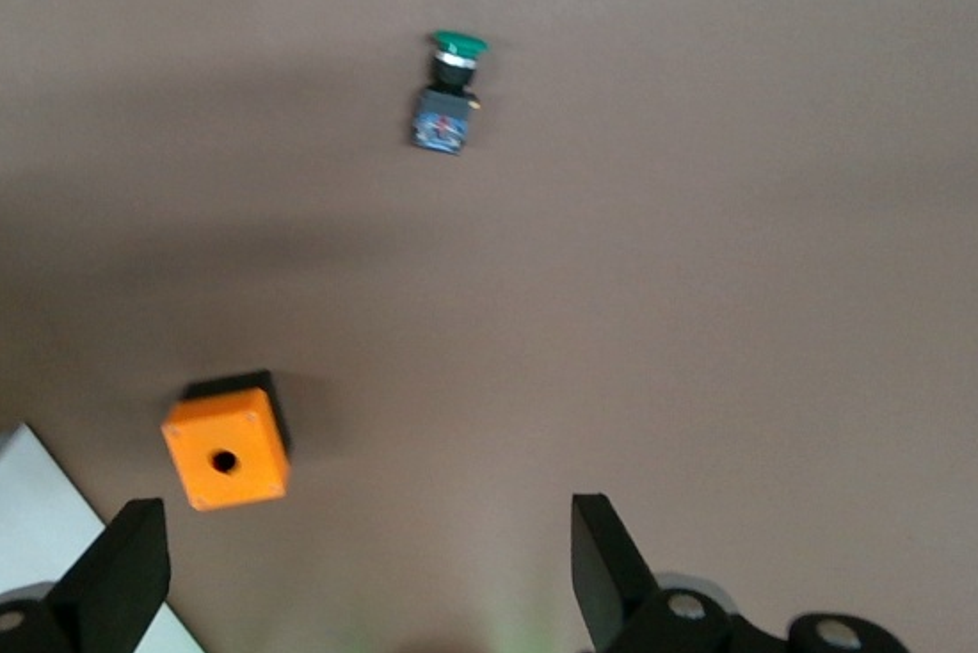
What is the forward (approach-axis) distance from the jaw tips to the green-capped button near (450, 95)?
The green-capped button near (450, 95) is 32.1 cm ahead.
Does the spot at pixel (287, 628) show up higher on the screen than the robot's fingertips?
No.
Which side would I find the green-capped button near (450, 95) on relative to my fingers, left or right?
Easy: right.
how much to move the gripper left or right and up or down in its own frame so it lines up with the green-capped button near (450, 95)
You'd move 3.8 cm right and 13.3 cm up.
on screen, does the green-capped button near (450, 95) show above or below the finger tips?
The green-capped button near (450, 95) appears above the finger tips in the image.
